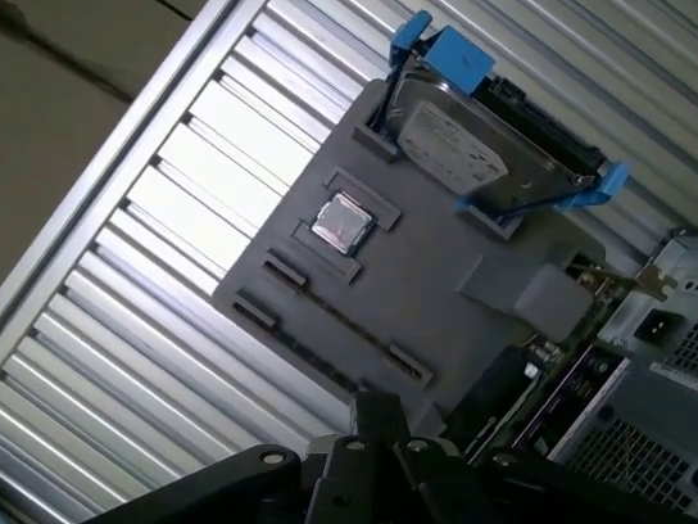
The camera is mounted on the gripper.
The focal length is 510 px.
Operator: Is the gap between the camera and the surface at <249, 10> smaller than 90 cm? Return JSON.
Robot: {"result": true}
Operator: depth check: the surface at <119, 103> vs the surface at <453, 1>, which is farther
Return JSON.
Robot: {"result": "surface at <119, 103>"}
Operator: The surface at <150, 59> is it farther from camera than the surface at <383, 175>? Return JSON.
Robot: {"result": true}
Operator: Which is nearer to the camera, would you say: the surface at <145, 63> or the surface at <548, 9>? Return JSON.
Robot: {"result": "surface at <548, 9>"}
Operator: How distant is the surface at <119, 103> from the surface at <383, 175>? Use centimeters. Return JSON.
Robot: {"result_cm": 94.7}
Operator: How much is the distance from the surface at <453, 1> to the surface at <548, 9>? Use centimeters. Return JSON.
Robot: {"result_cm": 7.1}
Operator: how far between the surface at <249, 10> and the surface at <145, 63>
Use centimeters. Return JSON.
Robot: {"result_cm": 86.1}
